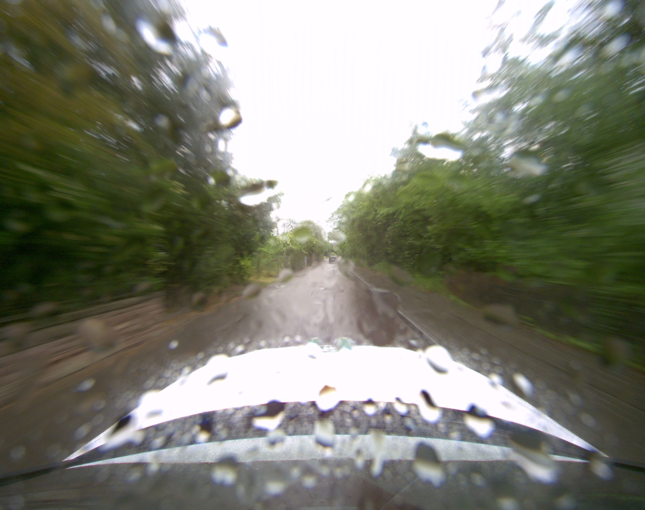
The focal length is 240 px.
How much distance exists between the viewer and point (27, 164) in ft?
7.73

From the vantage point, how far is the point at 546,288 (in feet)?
12.6

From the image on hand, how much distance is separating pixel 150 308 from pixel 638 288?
7002 millimetres

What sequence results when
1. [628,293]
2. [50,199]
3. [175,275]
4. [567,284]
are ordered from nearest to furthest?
1. [50,199]
2. [628,293]
3. [567,284]
4. [175,275]

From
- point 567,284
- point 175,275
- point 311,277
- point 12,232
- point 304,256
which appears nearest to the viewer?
point 12,232

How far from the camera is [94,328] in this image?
333 centimetres

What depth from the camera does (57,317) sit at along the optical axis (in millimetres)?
2969

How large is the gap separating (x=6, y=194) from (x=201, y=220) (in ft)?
16.0

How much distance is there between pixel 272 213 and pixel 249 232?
2491mm

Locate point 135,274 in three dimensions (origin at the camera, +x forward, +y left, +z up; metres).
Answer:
(4.14, 3.28, -0.35)

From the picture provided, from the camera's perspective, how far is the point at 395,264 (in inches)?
585

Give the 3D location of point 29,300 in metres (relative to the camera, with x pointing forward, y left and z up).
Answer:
(2.87, 3.54, -0.56)

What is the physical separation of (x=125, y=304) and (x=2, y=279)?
1.36m

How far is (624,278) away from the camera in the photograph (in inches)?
123

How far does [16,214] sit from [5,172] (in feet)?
1.33

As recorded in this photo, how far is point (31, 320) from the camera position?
2833 mm

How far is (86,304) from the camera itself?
3.38 meters

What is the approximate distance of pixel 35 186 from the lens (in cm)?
236

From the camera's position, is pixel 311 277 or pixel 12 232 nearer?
pixel 12 232

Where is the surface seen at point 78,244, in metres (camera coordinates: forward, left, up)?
(3.03, 3.12, 0.11)

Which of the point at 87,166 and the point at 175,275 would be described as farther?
the point at 175,275

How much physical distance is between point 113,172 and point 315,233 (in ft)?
178
